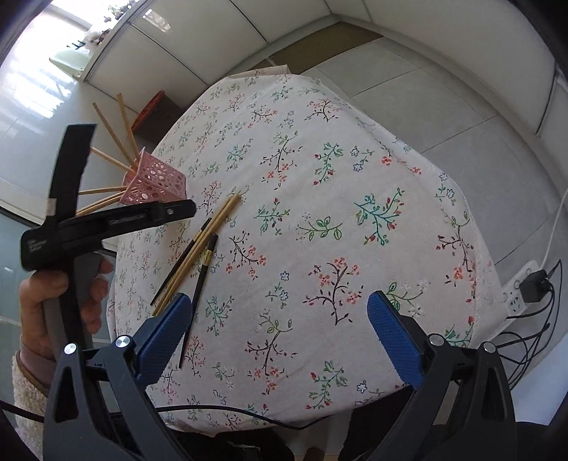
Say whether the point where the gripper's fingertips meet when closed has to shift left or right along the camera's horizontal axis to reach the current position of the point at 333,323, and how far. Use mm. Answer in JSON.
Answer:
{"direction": "right", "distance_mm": 44}

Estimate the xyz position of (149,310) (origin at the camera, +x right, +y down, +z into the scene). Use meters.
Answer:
(-0.230, 0.134, 0.321)

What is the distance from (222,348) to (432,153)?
56.0 centimetres

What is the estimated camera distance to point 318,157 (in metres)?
0.228

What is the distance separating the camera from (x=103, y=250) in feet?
1.574

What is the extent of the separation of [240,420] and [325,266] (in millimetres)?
204

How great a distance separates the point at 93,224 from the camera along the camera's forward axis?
4.34 inches

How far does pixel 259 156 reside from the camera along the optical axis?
27.8cm

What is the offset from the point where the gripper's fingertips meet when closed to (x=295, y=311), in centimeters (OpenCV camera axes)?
(1.3, 3.4, 6.3)

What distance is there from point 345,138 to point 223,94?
34.5 cm

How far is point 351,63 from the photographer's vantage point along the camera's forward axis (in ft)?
1.983

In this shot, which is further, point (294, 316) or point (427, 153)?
point (427, 153)

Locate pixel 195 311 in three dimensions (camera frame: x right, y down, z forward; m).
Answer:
(-0.111, 0.101, 0.260)

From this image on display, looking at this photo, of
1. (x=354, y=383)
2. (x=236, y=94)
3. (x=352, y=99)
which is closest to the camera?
(x=354, y=383)

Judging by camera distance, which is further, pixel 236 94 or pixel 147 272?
pixel 236 94

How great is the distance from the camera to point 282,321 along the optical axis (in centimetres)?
19.5

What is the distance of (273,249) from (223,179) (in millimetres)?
145

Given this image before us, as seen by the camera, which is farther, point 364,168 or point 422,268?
point 364,168

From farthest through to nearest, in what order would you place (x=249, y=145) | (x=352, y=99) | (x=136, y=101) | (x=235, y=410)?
(x=136, y=101) → (x=352, y=99) → (x=249, y=145) → (x=235, y=410)

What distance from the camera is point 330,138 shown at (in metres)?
0.227

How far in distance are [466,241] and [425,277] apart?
0.057 meters

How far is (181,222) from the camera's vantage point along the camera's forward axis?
13.16 inches

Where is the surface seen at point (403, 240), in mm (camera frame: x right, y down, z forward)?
(101, 5, 160)

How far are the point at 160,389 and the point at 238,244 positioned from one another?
291 millimetres

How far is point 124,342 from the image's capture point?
0.198ft

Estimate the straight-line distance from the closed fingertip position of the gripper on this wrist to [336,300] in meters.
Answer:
0.069

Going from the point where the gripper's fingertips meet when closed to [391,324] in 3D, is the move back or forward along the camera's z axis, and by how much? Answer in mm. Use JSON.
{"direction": "back", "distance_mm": 46}
